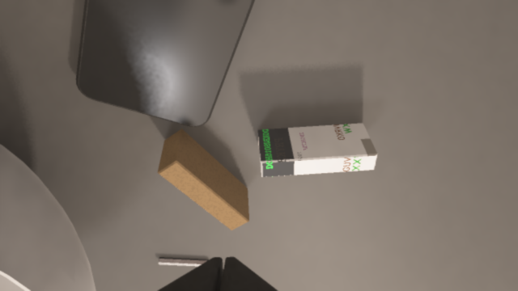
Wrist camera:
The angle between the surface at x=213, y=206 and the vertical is 90 deg.
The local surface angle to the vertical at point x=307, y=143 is 0 deg.
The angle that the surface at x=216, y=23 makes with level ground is 0 deg.
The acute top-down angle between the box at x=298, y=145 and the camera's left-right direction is 2 deg.
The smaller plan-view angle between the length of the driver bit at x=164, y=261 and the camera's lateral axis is 10 deg.
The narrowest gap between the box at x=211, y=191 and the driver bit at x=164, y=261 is 3.0 in.
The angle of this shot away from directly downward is 39 deg.
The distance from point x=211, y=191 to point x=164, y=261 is 4.6 in.
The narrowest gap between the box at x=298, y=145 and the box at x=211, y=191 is 1.1 in.
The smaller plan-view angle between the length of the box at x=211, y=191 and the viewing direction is 32 deg.
